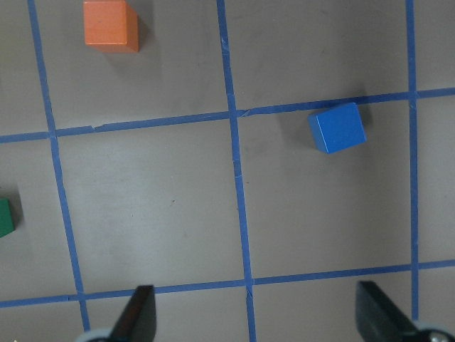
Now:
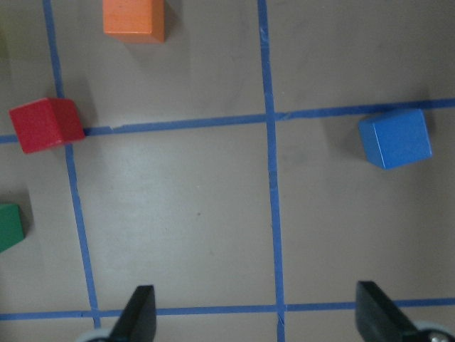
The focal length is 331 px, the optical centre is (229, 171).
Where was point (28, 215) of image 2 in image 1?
[18, 208]
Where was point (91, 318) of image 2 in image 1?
[77, 301]
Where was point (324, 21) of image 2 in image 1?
[274, 32]
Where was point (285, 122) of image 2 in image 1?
[245, 118]
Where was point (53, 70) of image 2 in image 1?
[40, 77]
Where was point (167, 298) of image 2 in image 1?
[147, 278]
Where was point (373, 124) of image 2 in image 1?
[316, 116]
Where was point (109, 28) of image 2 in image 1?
[90, 40]
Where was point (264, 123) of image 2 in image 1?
[228, 119]
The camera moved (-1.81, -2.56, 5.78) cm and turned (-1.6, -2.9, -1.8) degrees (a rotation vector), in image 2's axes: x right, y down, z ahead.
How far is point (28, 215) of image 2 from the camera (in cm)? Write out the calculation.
Same point in image 1: (18, 208)
Lens distortion: small
With the camera's turn undone = (18, 208) rotated by (1.6, 2.9, 1.8) degrees = (40, 192)
Shift in y = 192 − 215 = -23 px
Pixels from centre = 192 − 171 = 21 px
Depth = (focal length × move down − pixels from centre × move ahead) / shift = (331 × (-2.56) − 21 × 5.78) / (-23) = (-847.36 − 121.38) / (-23) = -968.74 / (-23) = 42.1 cm
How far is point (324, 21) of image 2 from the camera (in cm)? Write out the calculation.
Same point in image 1: (274, 32)
Lens distortion: small
With the camera's turn undone = (274, 32) rotated by (1.6, 2.9, 1.8) degrees = (296, 22)
Shift in x = 296 − 324 = -28 px
Pixels from centre = 296 − 229 = 67 px
Depth = (focal length × move right − pixels from centre × move ahead) / shift = (331 × (-1.81) − 67 × 5.78) / (-28) = (-599.11 − 387.26) / (-28) = -986.37 / (-28) = 35.2 cm
